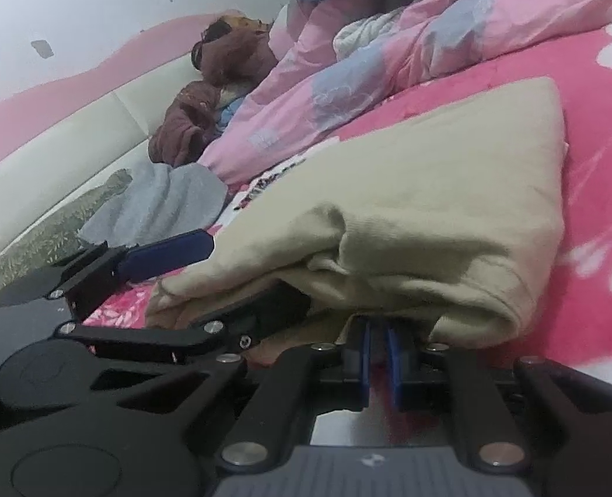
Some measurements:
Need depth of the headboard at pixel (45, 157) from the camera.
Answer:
about 1018 millimeters
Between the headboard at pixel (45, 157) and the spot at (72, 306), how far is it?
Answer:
about 1059 millimeters
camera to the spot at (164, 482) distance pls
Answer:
about 52 millimeters
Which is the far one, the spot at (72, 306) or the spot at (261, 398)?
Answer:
the spot at (72, 306)
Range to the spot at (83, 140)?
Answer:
about 1109 millimeters
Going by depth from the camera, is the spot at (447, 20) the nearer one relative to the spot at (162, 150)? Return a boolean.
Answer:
true
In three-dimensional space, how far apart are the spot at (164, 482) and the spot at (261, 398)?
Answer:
about 28 millimeters
